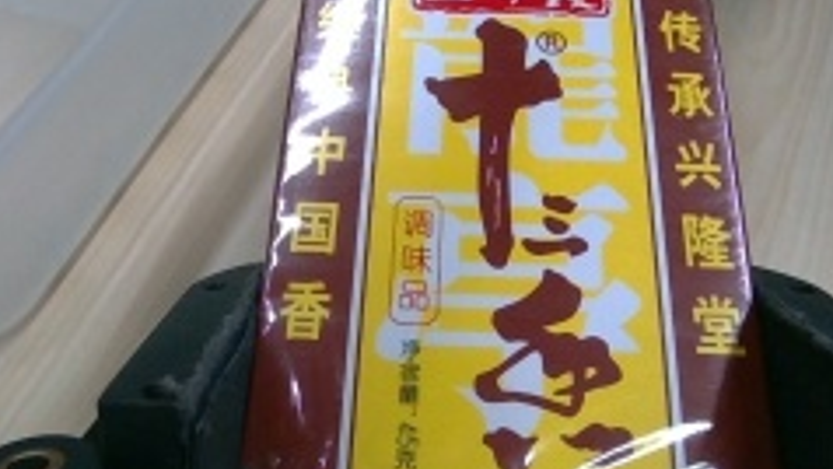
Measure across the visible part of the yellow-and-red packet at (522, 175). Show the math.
Actual span ≈ 5.6 cm
Edges: (281, 175), (733, 175)
Span in the image = 733 − 281 = 452 px
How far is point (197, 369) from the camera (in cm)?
7.2
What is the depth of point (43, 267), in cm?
17.4
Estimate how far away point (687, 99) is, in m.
0.097
